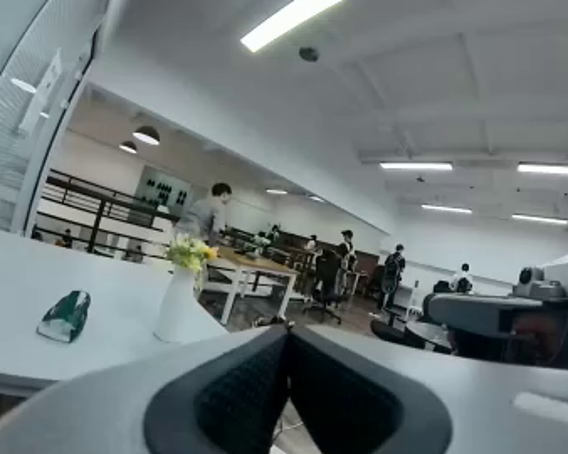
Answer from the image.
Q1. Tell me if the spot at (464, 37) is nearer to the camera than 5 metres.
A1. yes

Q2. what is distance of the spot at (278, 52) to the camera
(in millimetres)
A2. 3242 millimetres or so.

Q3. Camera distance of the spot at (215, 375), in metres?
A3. Looks like 0.069 metres.

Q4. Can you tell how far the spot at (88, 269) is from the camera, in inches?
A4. 38.1 inches from the camera.

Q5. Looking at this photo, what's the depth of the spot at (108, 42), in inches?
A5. 80.7 inches from the camera.

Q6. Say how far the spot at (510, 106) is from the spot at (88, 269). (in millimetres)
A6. Roughly 4677 millimetres in a straight line.

